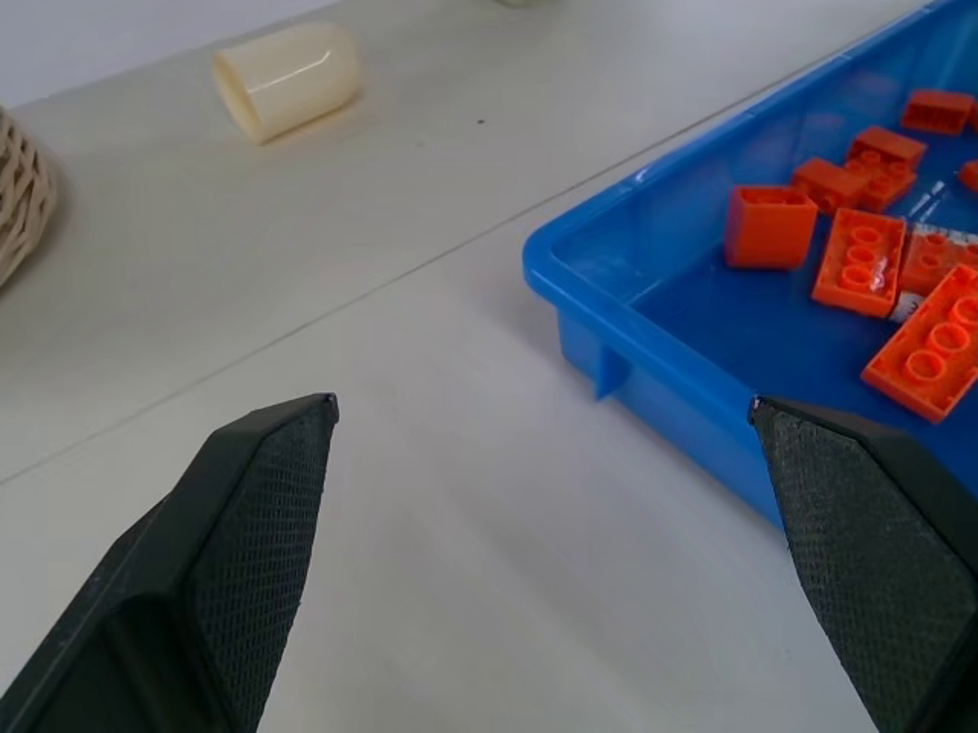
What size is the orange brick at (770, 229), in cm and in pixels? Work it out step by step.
Actual size ≈ 3.6 cm
Opposite edges: (770, 187), (770, 268)
Size in pixels = 268 − 187 = 81 px
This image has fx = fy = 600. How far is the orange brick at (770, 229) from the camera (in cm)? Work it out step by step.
Distance from the camera = focal length × actual size ÷ size in pixels = 600 × 3.6 ÷ 81 = 26.7 cm
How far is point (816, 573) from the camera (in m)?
0.08
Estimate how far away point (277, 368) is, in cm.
25.9
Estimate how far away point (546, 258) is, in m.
0.21
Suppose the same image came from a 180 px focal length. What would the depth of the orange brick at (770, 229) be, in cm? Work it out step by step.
Distance from the camera = focal length × actual size ÷ size in pixels = 180 × 3.6 ÷ 81 = 8.0 cm
